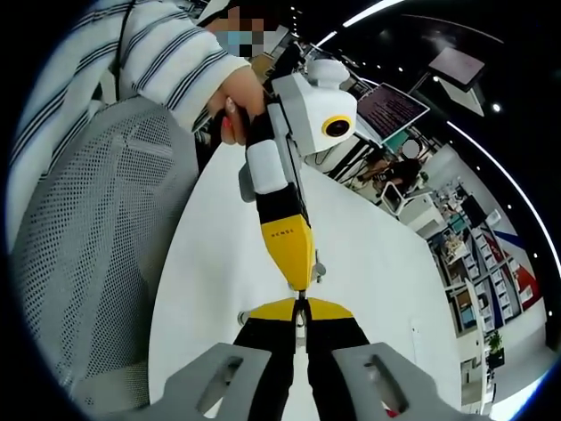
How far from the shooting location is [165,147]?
214mm

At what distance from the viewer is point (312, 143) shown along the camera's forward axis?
0.164m

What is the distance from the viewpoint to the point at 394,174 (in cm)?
199.8

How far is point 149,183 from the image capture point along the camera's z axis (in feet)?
0.652

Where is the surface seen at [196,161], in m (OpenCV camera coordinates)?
(-0.148, -0.086, 0.301)

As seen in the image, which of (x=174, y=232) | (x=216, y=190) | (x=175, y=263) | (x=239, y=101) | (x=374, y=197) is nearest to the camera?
(x=239, y=101)

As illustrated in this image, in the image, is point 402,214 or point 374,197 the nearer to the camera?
point 374,197

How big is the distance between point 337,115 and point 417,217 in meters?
3.537

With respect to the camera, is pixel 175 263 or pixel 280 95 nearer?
pixel 280 95

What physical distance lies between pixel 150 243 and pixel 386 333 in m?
0.466

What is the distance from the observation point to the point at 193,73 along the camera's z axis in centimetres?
11.7

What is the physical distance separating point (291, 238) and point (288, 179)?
0.035 metres

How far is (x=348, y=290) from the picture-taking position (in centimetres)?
32.4

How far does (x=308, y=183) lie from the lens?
486 millimetres

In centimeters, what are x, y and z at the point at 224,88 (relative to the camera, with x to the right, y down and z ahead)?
(-5.0, -10.5, 13.3)

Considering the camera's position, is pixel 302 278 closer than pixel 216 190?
Yes

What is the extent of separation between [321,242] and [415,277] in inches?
18.17

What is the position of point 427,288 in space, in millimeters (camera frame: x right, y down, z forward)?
(584, 311, 532)

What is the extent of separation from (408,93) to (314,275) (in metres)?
0.779

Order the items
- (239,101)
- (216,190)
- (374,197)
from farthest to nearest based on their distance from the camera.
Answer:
(374,197), (216,190), (239,101)

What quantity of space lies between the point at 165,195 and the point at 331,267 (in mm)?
315

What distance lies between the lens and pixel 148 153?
18.5 cm

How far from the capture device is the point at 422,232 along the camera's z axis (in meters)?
3.086
